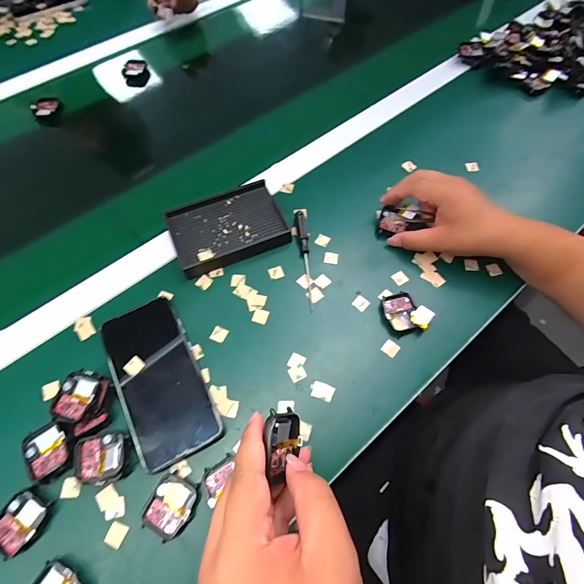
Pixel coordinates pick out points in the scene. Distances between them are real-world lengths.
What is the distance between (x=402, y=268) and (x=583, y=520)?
0.27 metres

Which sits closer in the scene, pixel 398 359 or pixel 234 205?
pixel 398 359

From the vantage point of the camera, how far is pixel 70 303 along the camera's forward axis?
1.277 ft

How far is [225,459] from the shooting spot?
12.44 inches

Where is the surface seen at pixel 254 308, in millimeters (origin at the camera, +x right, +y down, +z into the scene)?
(-43, 19, 386)

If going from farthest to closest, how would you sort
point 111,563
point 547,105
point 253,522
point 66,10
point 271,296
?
point 66,10 > point 547,105 > point 271,296 > point 111,563 > point 253,522

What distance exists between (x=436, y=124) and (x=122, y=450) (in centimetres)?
62.2

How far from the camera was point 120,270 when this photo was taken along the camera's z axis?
0.41 m

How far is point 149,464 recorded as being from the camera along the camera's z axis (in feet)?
1.02

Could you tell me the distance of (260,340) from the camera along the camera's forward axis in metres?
0.37

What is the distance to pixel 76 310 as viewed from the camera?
0.39 m

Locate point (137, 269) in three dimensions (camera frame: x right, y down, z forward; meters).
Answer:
(-0.183, -0.026, 0.404)

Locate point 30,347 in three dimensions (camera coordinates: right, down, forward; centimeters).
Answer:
(-28.2, 5.9, 36.9)

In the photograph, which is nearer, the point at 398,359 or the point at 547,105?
the point at 398,359

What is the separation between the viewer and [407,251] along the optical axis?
0.42 metres

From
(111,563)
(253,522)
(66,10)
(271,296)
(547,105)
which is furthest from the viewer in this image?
(66,10)

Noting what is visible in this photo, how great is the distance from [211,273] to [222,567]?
11.58 inches

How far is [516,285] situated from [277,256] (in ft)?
0.94

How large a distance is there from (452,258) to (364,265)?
0.10 m

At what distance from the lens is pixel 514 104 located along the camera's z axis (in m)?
0.55

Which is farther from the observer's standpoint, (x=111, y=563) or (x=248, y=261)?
(x=248, y=261)

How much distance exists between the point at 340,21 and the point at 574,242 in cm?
97.6

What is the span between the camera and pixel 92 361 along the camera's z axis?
35.8 centimetres
